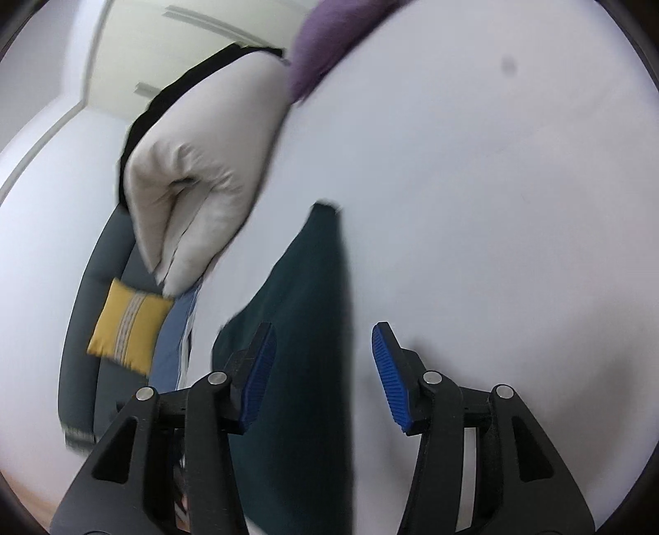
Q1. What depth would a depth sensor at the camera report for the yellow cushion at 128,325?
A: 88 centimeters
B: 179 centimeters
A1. A

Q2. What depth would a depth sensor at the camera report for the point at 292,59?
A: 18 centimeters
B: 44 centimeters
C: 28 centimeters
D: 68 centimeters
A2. B

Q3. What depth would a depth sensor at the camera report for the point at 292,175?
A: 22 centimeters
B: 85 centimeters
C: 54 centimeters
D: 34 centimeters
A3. D

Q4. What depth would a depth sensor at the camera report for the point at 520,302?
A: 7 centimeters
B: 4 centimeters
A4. A

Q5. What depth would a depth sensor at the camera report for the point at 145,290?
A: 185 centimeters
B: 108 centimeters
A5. B

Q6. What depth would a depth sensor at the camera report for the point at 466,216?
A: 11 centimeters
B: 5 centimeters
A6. A

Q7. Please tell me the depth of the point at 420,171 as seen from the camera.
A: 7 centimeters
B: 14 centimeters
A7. B

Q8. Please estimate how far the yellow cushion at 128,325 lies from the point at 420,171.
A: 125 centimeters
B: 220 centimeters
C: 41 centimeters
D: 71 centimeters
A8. A

